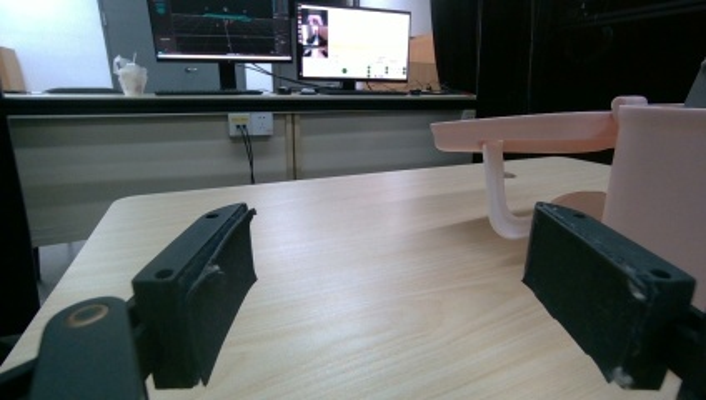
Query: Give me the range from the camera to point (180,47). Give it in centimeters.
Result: about 121.9 cm
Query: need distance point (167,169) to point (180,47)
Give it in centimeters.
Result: about 44.5 cm
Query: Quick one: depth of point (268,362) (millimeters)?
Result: about 240 mm
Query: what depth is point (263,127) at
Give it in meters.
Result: about 1.151 m
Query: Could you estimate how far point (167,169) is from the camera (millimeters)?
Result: about 1088 mm
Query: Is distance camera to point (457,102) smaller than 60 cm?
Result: no
